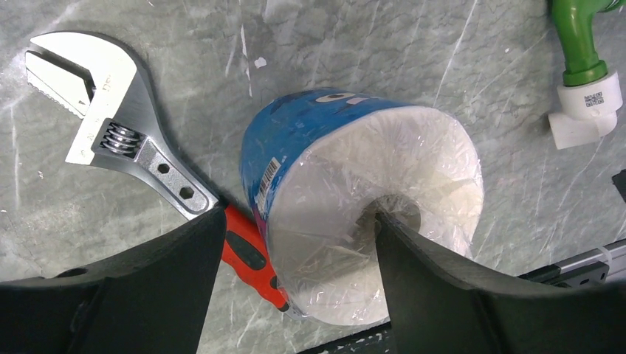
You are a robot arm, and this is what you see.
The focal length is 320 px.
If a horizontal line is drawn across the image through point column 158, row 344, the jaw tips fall above it.
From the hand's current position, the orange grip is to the left.
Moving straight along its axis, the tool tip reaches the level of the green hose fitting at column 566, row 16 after 0.169 metres.
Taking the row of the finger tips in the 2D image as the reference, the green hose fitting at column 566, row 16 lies above it.
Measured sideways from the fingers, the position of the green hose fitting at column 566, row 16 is 0.198 metres right.
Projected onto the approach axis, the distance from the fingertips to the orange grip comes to 0.018 metres.
